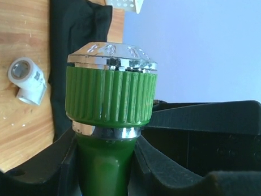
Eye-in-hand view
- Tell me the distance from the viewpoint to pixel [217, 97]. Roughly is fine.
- 81 centimeters.
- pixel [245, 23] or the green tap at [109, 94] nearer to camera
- The green tap at [109, 94].
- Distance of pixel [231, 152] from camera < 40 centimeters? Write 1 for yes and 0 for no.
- 1
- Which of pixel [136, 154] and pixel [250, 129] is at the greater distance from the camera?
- Pixel [250, 129].
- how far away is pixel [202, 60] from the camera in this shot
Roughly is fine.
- 80 centimeters.
